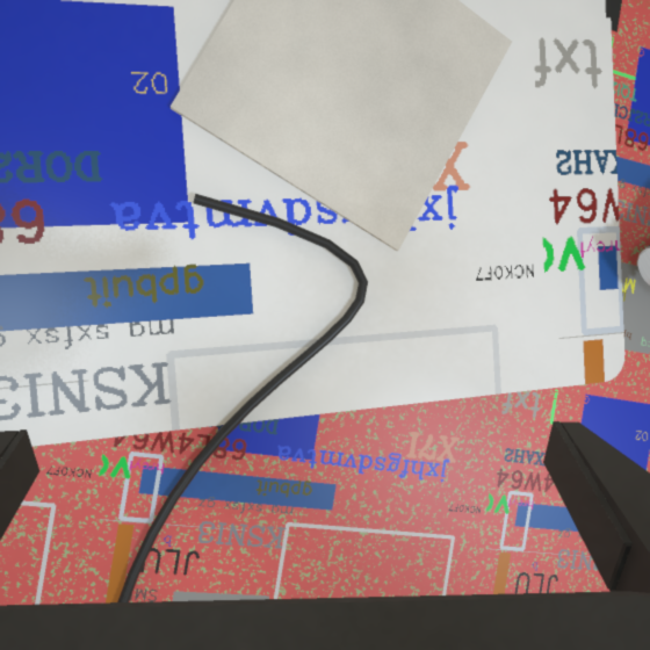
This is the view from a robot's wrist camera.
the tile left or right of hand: right
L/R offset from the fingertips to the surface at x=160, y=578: left 5 cm
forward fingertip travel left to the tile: 16 cm
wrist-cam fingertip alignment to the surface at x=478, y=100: right 7 cm and up 3 cm
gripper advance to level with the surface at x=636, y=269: 16 cm
